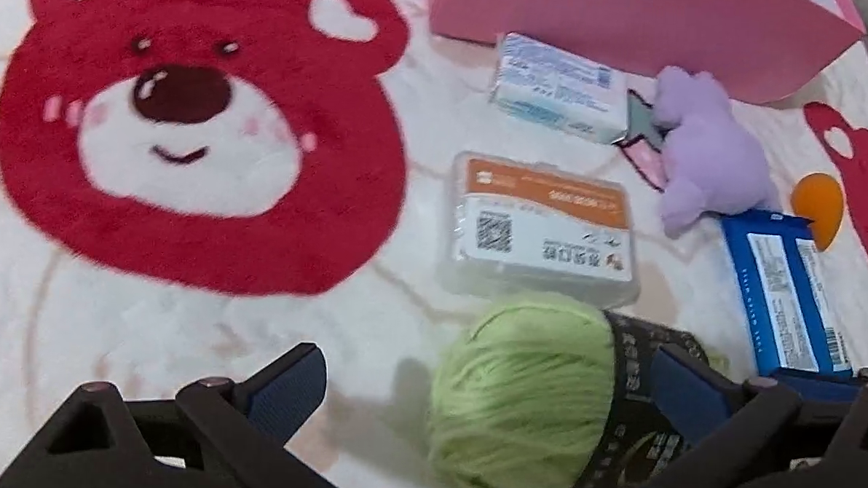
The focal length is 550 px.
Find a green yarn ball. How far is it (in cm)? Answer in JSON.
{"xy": [521, 397], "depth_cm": 17.8}
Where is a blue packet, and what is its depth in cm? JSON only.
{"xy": [771, 245], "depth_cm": 31.5}
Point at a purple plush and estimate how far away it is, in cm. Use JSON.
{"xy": [715, 163], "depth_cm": 30.8}
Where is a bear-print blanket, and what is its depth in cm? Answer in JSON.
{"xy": [185, 114], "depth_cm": 23.5}
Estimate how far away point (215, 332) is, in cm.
20.3
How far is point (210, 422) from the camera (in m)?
0.079
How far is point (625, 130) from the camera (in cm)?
31.4
